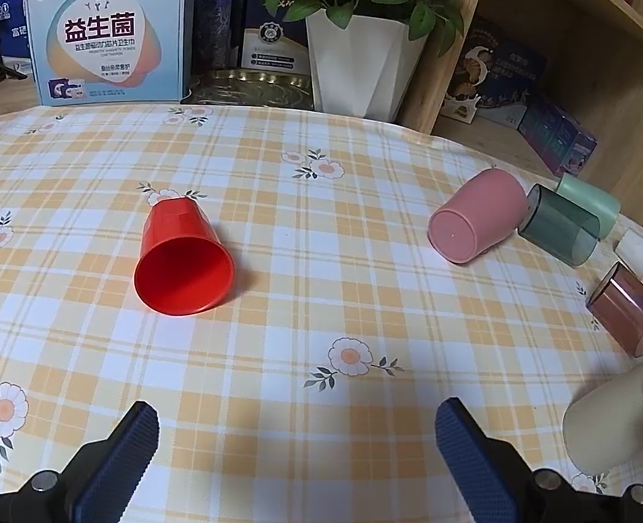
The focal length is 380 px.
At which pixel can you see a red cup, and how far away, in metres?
[182,259], 0.270 metres

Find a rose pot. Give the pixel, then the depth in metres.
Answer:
[362,62], 0.439 metres

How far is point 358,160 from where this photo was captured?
44.2 cm

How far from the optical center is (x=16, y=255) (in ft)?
0.81

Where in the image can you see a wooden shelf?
(573, 32)

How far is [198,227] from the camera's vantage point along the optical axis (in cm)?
23.1

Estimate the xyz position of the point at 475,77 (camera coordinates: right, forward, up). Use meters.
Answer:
(0.303, 0.633, 0.364)

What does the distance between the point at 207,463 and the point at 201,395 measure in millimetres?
44

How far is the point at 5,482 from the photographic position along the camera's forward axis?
0.443ft

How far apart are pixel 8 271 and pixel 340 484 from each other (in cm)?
30.6

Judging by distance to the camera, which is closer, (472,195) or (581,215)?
(472,195)

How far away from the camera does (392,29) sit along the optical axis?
39.2 cm

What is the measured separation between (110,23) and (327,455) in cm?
61.4

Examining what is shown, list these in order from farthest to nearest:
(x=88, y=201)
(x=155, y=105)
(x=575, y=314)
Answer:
(x=155, y=105) > (x=575, y=314) > (x=88, y=201)

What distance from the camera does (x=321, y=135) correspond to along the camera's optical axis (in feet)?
1.52

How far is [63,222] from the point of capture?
285 mm

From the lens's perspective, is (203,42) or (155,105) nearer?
(155,105)

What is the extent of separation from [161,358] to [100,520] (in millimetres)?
173

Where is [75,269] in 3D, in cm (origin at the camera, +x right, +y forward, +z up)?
(-19.3, 25.3, -0.2)

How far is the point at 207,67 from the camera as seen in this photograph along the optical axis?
2.045 ft
